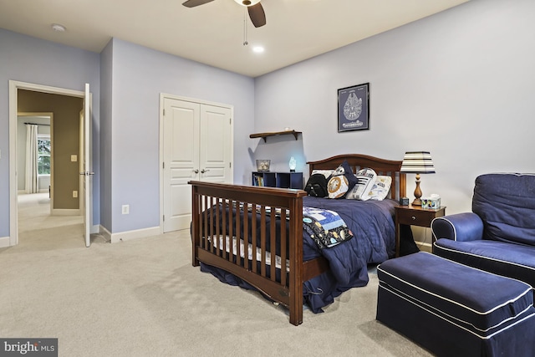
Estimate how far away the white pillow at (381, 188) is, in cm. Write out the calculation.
Endpoints: (386, 175), (375, 200)
Actual size ≈ 31.5 cm
Size in the image = √((386 - 375)² + (200 - 175)²) = 27 px
Focal length ≈ 290 px
Depth = focal length × actual size / size in the image = 290 × 31.5 / 27 = 338.3 cm
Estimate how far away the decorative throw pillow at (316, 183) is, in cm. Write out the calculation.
Endpoints: (316, 172), (316, 197)
Actual size ≈ 30.2 cm
Size in the image = 197 - 172 = 25 px
Depth = focal length × actual size / size in the image = 290 × 30.2 / 25 = 350.3 cm
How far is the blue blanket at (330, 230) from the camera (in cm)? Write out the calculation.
Endpoints: (304, 229), (349, 229)
Actual size ≈ 32.7 cm
Size in the image = 349 - 304 = 45 px
Depth = focal length × actual size / size in the image = 290 × 32.7 / 45 = 210.7 cm
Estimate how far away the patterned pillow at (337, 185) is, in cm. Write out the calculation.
Endpoints: (338, 175), (338, 198)
Actual size ≈ 26.4 cm
Size in the image = 198 - 175 = 23 px
Depth = focal length × actual size / size in the image = 290 × 26.4 / 23 = 332.9 cm
